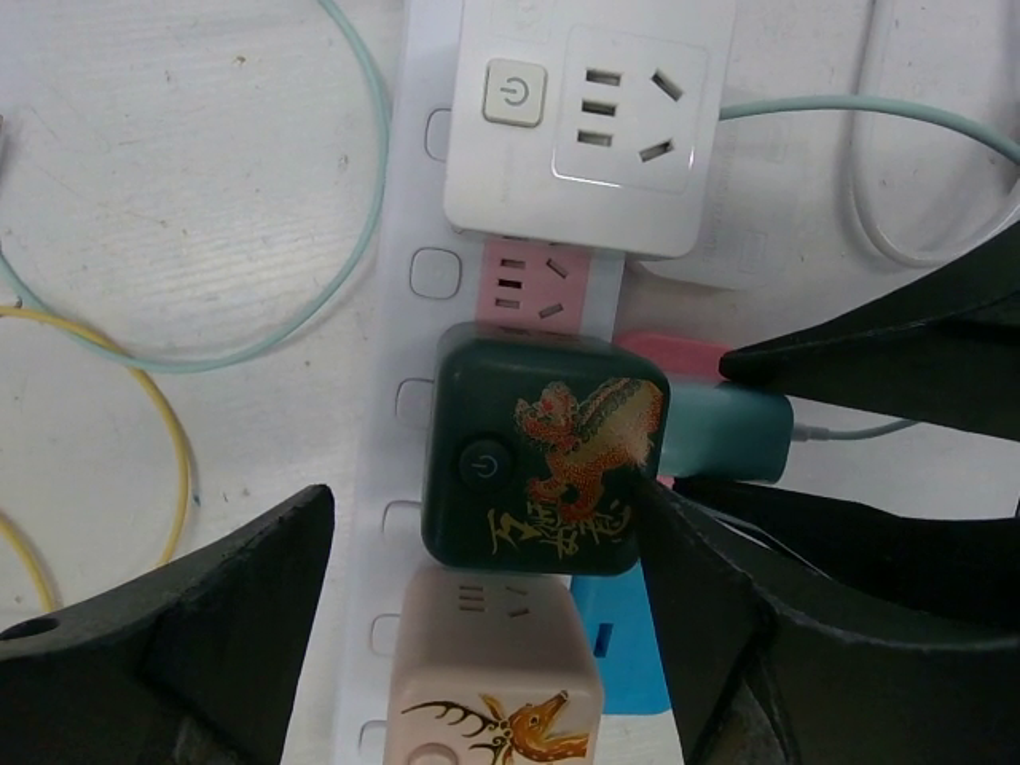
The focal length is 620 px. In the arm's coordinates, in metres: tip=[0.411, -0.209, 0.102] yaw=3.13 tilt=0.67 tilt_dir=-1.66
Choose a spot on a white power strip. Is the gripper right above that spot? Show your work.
White power strip: at (431, 263)
Spot straight below the gripper: (486, 490)
Gap right in the picture ≈ -0.016 m
Gap up in the picture ≈ 0.055 m
Picture right, in the arm's axes = (cos(yaw), sin(yaw)) = (cos(3.13), sin(3.13)) = (-1.000, 0.012)
Picture up, in the arm's axes = (-sin(yaw), cos(yaw)) = (-0.012, -1.000)
Move = gap right · picture right + gap up · picture up = -0.016 · (-1.000, 0.012) + 0.055 · (-0.012, -1.000) = (0.015, -0.055) m
New position = tip + move = (0.411, -0.209) + (0.015, -0.055) = (0.426, -0.264) m
Distance to move = √(0.015² + (-0.055)²) = 0.057 m
Lined up (within 0.02 m)? 0.057 ≥ 0.02, so no
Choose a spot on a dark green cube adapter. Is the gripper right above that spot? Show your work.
Dark green cube adapter: at (547, 421)
Spot straight below the gripper: (486, 490)
Gap right in the picture ≈ 0.014 m
Gap up in the picture ≈ 0.018 m
Picture right, in the arm's axes = (cos(yaw), sin(yaw)) = (cos(3.13), sin(3.13)) = (-1.000, 0.012)
Picture up, in the arm's axes = (-sin(yaw), cos(yaw)) = (-0.012, -1.000)
Move = gap right · picture right + gap up · picture up = 0.014 · (-1.000, 0.012) + 0.018 · (-0.012, -1.000) = (-0.014, -0.018) m
New position = tip + move = (0.411, -0.209) + (-0.014, -0.018) = (0.397, -0.227) m
Distance to move = √((-0.014)² + (-0.018)²) = 0.023 m
Lined up (within 0.02 m)? 0.023 ≥ 0.02, so no
